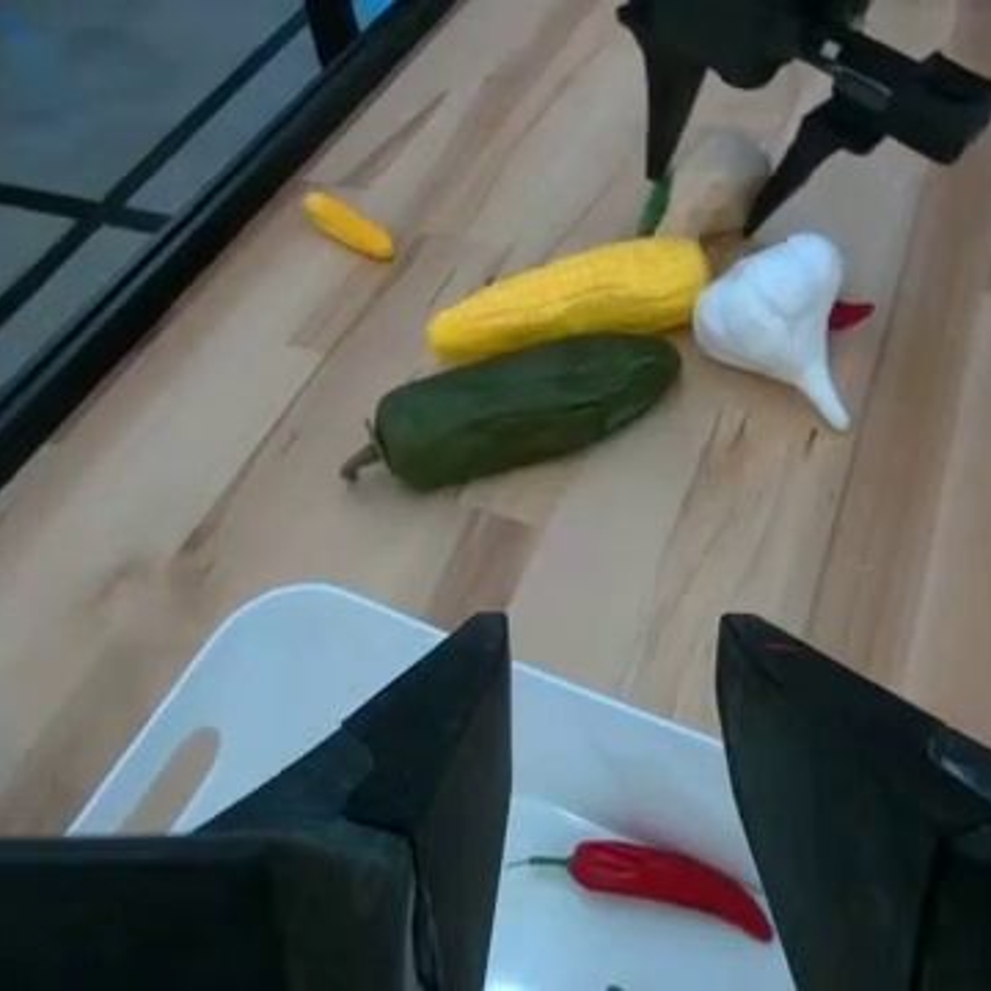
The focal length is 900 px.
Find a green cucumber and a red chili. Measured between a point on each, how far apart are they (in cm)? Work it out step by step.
Green cucumber: at (502, 414), depth ≈ 33.5 cm
Red chili: at (617, 868), depth ≈ 24.9 cm
Gap in the image plane ≈ 14.0 cm
Depth gap = 33.5 - 24.9 = 8.6 cm
Straight-line distance = √(gap in the image plane² + depth gap²) = √(14.0² + 8.6²) = 16.4 cm
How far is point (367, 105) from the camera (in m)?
0.536
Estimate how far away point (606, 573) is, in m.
0.319
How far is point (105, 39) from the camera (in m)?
2.619
